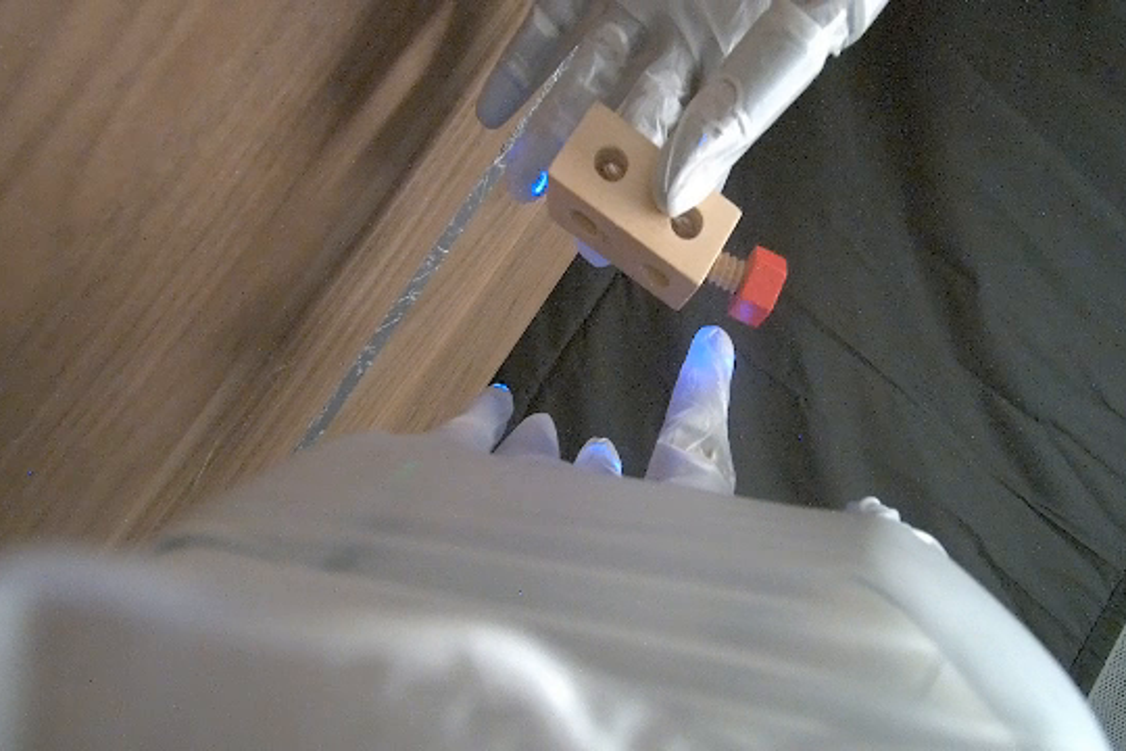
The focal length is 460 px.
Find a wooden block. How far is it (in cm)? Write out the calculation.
Position in the image: (662, 249)
Opposite edges: (564, 151), (712, 263)
Apparent size = √((712 − 564)² + (263 − 151)²) = 186 px
True size ≈ 5.9 cm
Depth = focal length × true size ÷ apparent size = 460 × 5.9 ÷ 186 = 14.6 cm
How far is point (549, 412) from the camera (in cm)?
56.2
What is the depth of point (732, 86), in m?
0.151
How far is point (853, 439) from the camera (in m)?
0.583
